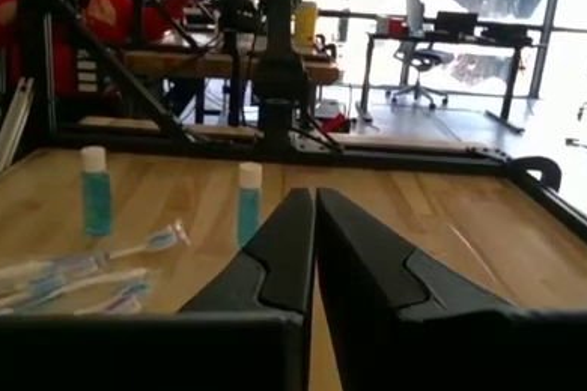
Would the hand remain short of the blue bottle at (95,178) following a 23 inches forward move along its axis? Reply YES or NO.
NO

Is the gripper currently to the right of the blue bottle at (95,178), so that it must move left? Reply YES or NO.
YES

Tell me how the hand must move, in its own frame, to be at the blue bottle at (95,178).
left by 7.6 inches, down by 6.4 inches, forward by 13.6 inches

